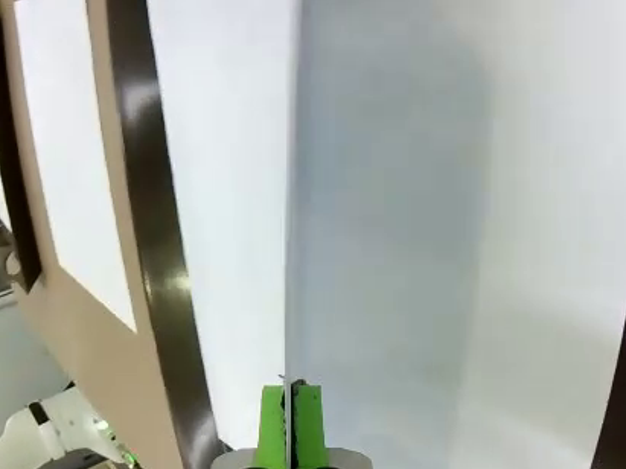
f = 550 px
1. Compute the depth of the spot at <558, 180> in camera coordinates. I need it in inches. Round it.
5
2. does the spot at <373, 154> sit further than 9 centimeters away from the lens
yes
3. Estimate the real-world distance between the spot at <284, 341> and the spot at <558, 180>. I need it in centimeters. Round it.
14
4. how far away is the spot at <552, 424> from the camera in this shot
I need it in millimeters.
148
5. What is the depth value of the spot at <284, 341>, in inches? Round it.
9
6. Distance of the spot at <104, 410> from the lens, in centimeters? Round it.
62
